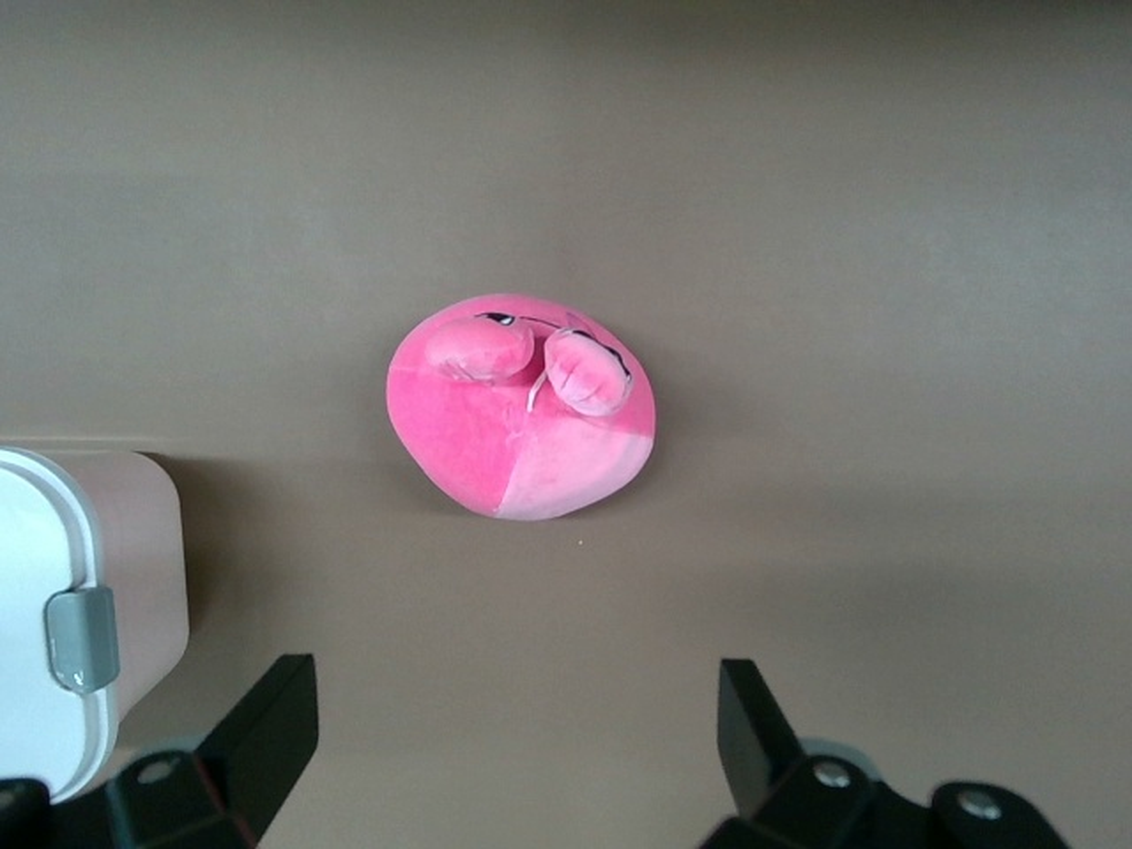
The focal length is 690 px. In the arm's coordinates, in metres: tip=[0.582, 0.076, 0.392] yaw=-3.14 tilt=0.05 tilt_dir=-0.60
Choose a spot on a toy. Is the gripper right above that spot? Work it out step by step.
Toy: pixel (520, 405)
Going straight down, the gripper lands at: (566, 483)
Error right in the picture ~ -0.026 m
Error up in the picture ~ 0.051 m
Picture right, in the arm's axes = (cos(yaw), sin(yaw)) = (cos(-3.14), sin(-3.14)) = (-1.000, -0.002)
Picture up, in the arm's axes = (-sin(yaw), cos(yaw)) = (0.002, -1.000)
Move = error right * picture right + error up * picture up = -0.026 * (-1.000, -0.002) + 0.051 * (0.002, -1.000) = (0.026, -0.051) m
Target = tip + move = (0.582, 0.076) + (0.026, -0.051) = (0.608, 0.025) m
Length of the move = sqrt(0.026**2 + (-0.051)**2) = 0.057 m
Lined up (within 0.02 m)? 0.057 >= 0.02, so no
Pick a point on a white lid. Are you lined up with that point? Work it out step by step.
White lid: pixel (57, 729)
Going straight down, the gripper lands at: (566, 483)
Error right in the picture ~ -0.319 m
Error up in the picture ~ -0.148 m
Picture right, in the arm's axes = (cos(yaw), sin(yaw)) = (cos(-3.14), sin(-3.14)) = (-1.000, -0.002)
Picture up, in the arm's axes = (-sin(yaw), cos(yaw)) = (0.002, -1.000)
Move = error right * picture right + error up * picture up = -0.319 * (-1.000, -0.002) + (-0.148) * (0.002, -1.000) = (0.319, 0.149) m
Target = tip + move = (0.582, 0.076) + (0.319, 0.149) = (0.901, 0.225) m
Length of the move = sqrt(0.319**2 + 0.149**2) = 0.352 m
Lined up (within 0.02 m)? 0.352 >= 0.02, so no
